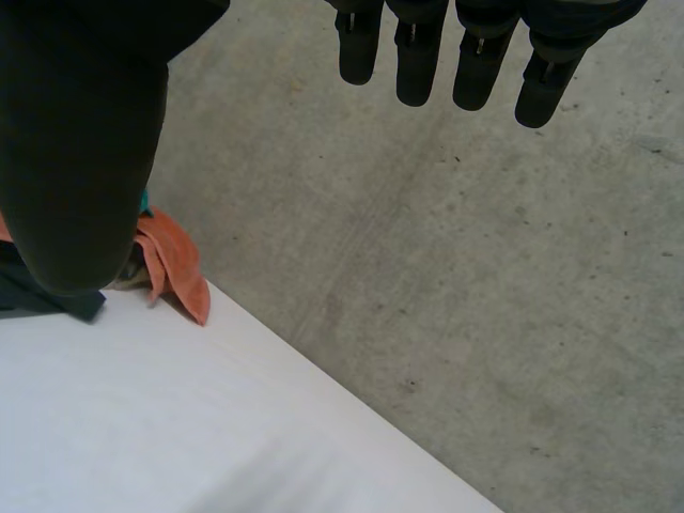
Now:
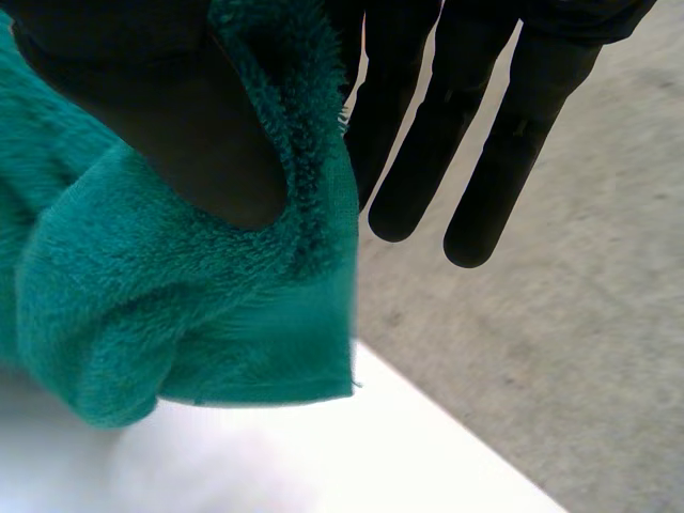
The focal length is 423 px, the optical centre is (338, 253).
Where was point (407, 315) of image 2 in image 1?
[423, 382]
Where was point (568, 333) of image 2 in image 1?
[591, 395]
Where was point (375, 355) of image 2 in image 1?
[392, 426]
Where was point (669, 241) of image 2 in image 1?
[681, 297]
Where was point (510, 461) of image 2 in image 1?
out of view
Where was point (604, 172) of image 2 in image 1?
[609, 232]
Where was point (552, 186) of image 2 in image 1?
[559, 247]
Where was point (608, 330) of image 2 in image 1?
[632, 391]
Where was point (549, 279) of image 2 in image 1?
[566, 339]
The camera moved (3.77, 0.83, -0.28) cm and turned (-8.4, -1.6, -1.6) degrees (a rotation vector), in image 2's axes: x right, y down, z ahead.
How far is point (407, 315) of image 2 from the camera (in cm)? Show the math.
In image 1: (423, 382)
Lens distortion: small
Corrected for the turn = (423, 382) rotated by (8.4, 1.6, 1.6) degrees = (430, 320)
Parallax in x = 430 - 407 = 23 px
Pixels from centre = 430 - 338 = 92 px
Depth = (focal length * move right - pixels from centre * move ahead) / parallax = (423 * 3.77 - 92 * (-0.28)) / 23 = (1594.71 - (-25.76)) / 23 = 1620.47 / 23 = 70.5 cm
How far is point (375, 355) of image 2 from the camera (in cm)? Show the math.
In image 1: (392, 426)
Lens distortion: small
Corrected for the turn = (392, 426) rotated by (8.4, 1.6, 1.6) degrees = (397, 359)
Parallax in x = 397 - 375 = 22 px
Pixels from centre = 397 - 338 = 59 px
Depth = (focal length * move right - pixels from centre * move ahead) / parallax = (423 * 3.77 - 59 * (-0.28)) / 22 = (1594.71 - (-16.52)) / 22 = 1611.23 / 22 = 73.2 cm
